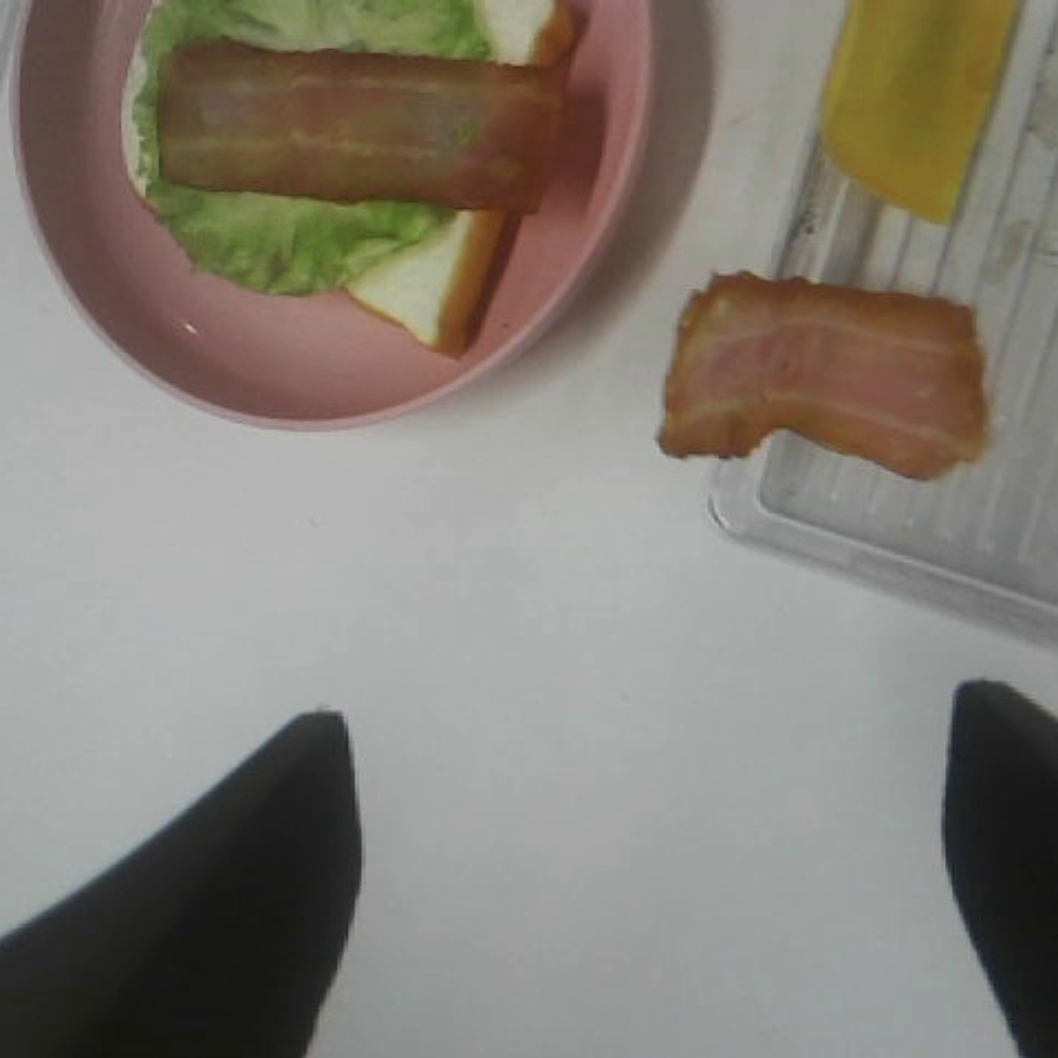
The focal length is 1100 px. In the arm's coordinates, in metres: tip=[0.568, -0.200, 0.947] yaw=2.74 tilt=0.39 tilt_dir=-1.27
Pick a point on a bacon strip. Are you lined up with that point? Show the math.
Bacon strip: at (338, 126)
Where the gripper would land: (797, 553)
Gap right in the image ≈ -0.131 m
Gap up in the image ≈ 0.121 m
Image right, in the arm's axes = (cos(yaw), sin(yaw)) = (cos(2.74), sin(2.74)) = (-0.920, 0.391)
Image up, in the arm's axes = (-sin(yaw), cos(yaw)) = (-0.391, -0.920)
Move = gap right × image right + gap up × image up = -0.131 × (-0.920, 0.391) + 0.121 × (-0.391, -0.920) = (0.073, -0.163) m
New position = tip + move = (0.568, -0.200) + (0.073, -0.163) = (0.641, -0.363) m
Distance to move = √(0.073² + (-0.163)²) = 0.179 m
Lined up (within 0.02 m)? 0.179 ≥ 0.02, so no
